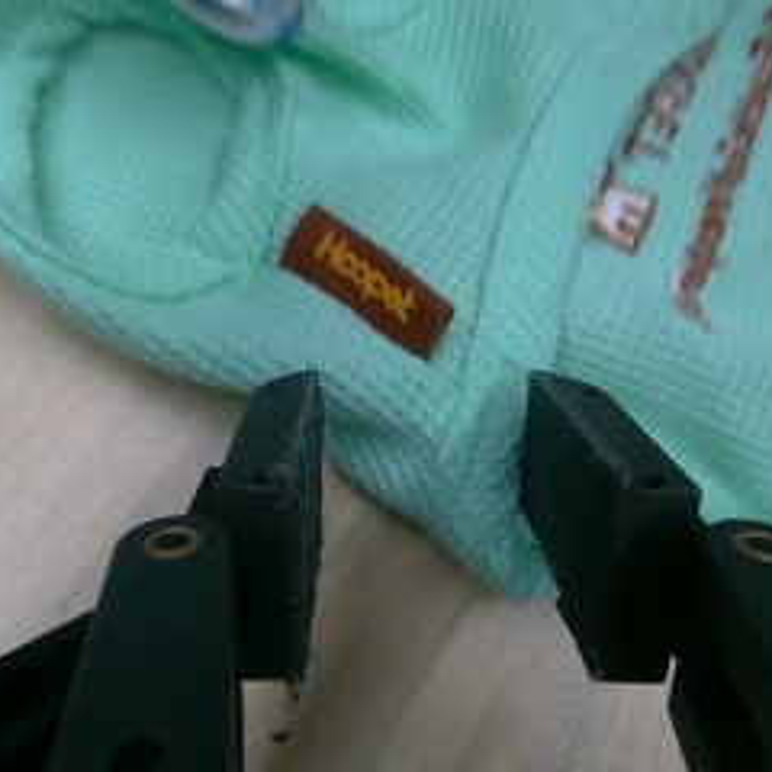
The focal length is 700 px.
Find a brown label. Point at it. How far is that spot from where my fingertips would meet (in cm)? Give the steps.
Where the fingertips would meet: at (423, 432), depth ≈ 11.4 cm
Brown label: at (368, 278), depth ≈ 10.0 cm
Ahead = object depth - fingertip depth = 10.0 - 11.4 = -1.4 cm
Right of the fingertips ≈ -0.9 cm
Down from the fingertips ≈ -2.3 cm
Straight-line distance = sqrt(ahead^2 + right^2 + down^2) = sqrt((-1.4)^2 + (-0.9)^2 + (-2.3)^2) = 2.8 cm
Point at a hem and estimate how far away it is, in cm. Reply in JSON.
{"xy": [455, 484], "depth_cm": 9.4}
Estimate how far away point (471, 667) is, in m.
0.112
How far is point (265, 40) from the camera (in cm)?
13.0
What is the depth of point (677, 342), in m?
0.114
